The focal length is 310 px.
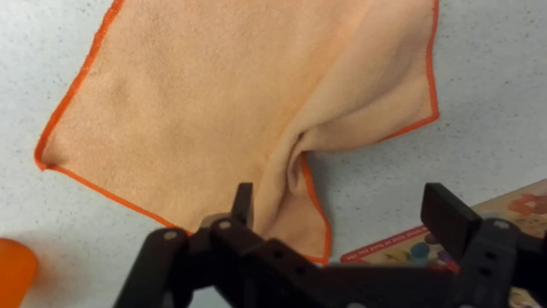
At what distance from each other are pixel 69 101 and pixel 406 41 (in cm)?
24.9

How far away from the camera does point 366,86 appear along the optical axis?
0.801 feet

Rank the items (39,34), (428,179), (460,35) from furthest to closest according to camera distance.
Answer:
1. (428,179)
2. (460,35)
3. (39,34)

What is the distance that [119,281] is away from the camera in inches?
11.77

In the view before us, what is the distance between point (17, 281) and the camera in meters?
0.258

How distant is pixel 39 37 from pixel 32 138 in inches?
2.92

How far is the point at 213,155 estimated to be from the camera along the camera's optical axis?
25.5 centimetres

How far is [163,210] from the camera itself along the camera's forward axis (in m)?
0.270

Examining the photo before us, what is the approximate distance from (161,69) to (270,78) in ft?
0.256

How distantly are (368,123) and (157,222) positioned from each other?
0.200 meters

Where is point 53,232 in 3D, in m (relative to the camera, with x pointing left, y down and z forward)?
(0.189, 0.066, 0.268)

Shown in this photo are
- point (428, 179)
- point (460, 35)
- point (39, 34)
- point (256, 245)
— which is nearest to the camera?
point (256, 245)

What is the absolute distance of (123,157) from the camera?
246 mm

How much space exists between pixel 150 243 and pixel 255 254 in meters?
0.038

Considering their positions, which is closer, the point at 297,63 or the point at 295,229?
the point at 297,63

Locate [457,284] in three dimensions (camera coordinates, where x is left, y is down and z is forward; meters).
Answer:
(-0.045, 0.032, 0.077)

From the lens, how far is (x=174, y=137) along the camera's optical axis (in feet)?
0.801

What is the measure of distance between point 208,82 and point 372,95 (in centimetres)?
12.7

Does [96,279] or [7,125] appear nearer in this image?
[7,125]

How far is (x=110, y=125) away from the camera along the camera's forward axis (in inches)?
9.24

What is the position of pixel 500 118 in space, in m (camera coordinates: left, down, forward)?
(-0.195, -0.032, 0.272)

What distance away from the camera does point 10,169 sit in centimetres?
24.1

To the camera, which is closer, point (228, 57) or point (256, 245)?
point (256, 245)
